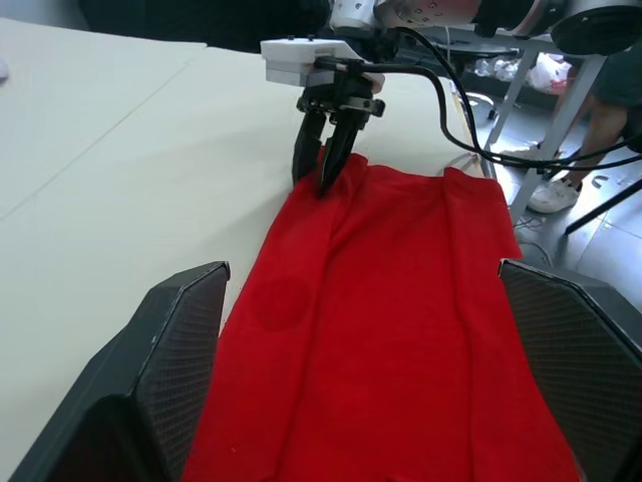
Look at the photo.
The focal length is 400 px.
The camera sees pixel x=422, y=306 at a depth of 0.26 metres.
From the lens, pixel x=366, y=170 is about 0.37 metres away.
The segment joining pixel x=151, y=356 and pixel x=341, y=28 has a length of 0.35 metres.
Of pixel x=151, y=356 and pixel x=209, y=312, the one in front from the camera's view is pixel x=151, y=356.
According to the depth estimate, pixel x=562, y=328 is 0.08 metres from the camera.
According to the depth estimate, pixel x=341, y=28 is 0.35 metres from the camera.
